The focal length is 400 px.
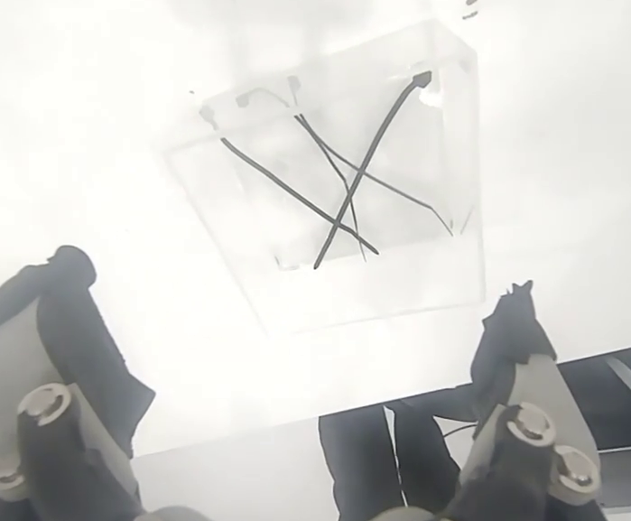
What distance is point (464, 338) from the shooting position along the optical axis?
0.239 metres

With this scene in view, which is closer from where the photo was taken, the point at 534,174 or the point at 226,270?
the point at 534,174

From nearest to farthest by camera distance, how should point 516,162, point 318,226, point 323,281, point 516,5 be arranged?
point 516,5 → point 516,162 → point 318,226 → point 323,281

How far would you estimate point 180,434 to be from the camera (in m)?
0.327

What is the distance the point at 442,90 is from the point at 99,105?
13.4 cm

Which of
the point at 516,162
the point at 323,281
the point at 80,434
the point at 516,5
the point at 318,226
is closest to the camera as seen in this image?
the point at 80,434

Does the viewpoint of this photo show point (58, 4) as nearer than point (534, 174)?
Yes

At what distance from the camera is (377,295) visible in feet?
0.723

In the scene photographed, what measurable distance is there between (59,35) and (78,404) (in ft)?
0.455

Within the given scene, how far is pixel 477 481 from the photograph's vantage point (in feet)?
0.240

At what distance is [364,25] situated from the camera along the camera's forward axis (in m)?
0.142

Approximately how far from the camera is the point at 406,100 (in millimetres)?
157

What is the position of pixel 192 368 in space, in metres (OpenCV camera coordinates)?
(-0.085, 0.075, 0.270)

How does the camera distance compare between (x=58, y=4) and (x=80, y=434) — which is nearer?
(x=80, y=434)

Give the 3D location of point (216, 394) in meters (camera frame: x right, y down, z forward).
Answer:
(-0.074, 0.099, 0.286)

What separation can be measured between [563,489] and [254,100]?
0.490 ft

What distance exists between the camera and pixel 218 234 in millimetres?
199

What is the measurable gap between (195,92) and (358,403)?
226 mm

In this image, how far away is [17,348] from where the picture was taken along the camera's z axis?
0.277 ft

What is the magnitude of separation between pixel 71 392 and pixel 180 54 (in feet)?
0.408

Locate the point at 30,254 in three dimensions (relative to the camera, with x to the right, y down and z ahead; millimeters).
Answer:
(-156, -3, 212)

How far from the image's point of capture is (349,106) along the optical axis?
15.8 cm

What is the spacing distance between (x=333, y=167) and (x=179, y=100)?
67mm
